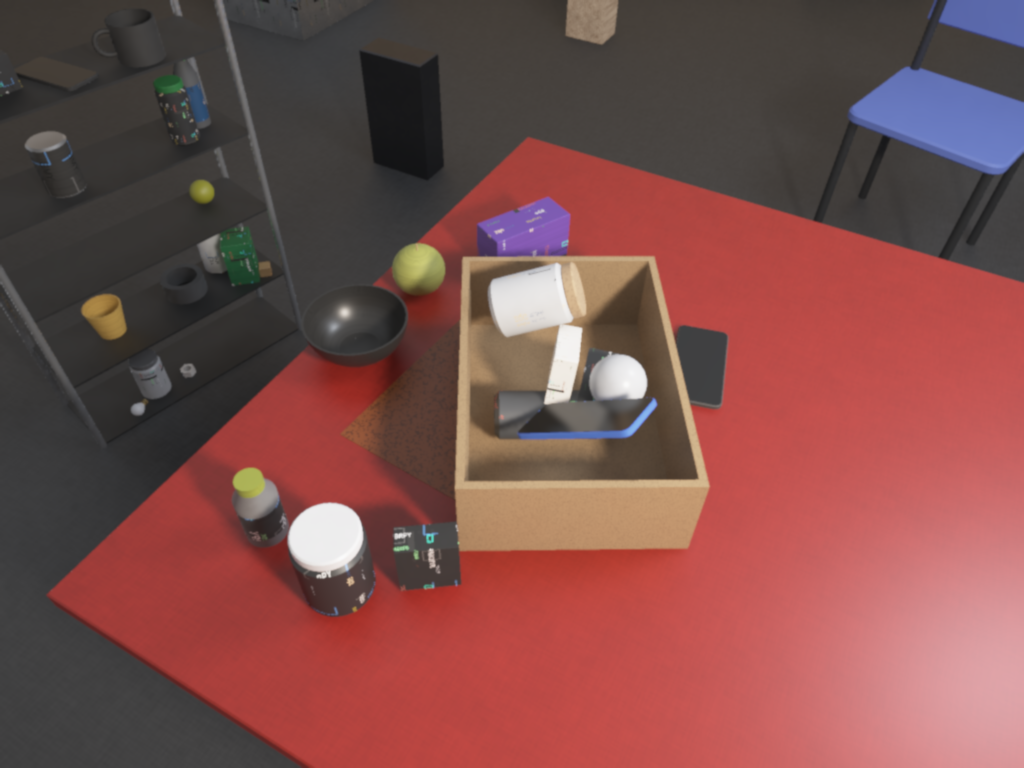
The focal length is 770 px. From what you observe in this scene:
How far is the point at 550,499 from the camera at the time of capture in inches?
31.37

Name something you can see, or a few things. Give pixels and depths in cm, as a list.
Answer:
- ball (617,379): 87.7 cm
- phone (588,419): 84.7 cm

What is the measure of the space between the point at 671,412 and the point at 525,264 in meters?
0.289

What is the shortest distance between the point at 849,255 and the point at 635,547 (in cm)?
68.5

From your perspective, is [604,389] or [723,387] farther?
[723,387]

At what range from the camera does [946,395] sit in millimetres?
1044

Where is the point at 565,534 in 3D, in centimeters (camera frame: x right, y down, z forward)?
(5.9, 16.6, 84.7)

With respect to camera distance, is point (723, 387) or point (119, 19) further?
point (119, 19)

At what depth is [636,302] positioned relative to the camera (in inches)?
43.04

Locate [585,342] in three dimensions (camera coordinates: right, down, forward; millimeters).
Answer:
(105, -59, 1097)

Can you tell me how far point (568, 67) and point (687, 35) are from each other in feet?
2.212

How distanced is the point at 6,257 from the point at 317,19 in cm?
182.1

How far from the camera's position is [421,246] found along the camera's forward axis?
1.133 metres

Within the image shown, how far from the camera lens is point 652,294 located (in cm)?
101.6

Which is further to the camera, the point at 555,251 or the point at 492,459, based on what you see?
the point at 555,251

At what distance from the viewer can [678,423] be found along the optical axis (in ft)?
2.883

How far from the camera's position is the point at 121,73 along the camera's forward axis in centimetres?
149.3

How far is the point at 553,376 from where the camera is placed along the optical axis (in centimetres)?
91.2
